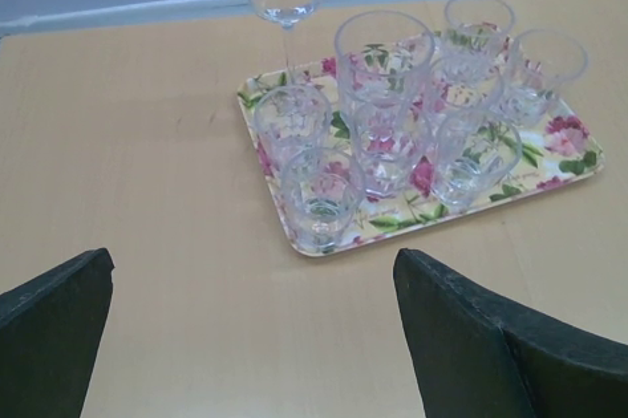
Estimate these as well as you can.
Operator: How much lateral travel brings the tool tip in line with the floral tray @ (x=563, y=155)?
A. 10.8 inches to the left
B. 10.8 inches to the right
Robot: B. 10.8 inches to the right
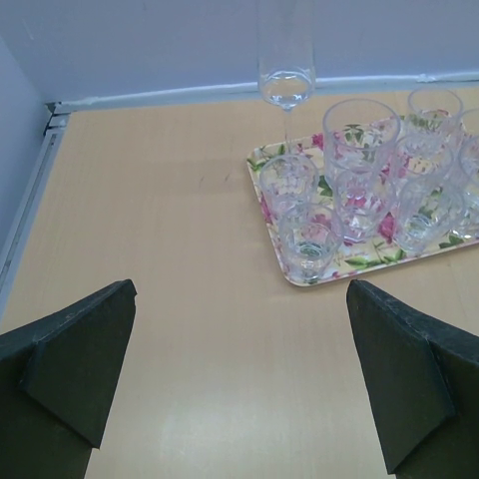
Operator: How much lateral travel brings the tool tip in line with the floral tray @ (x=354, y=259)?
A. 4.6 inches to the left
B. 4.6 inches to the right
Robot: B. 4.6 inches to the right
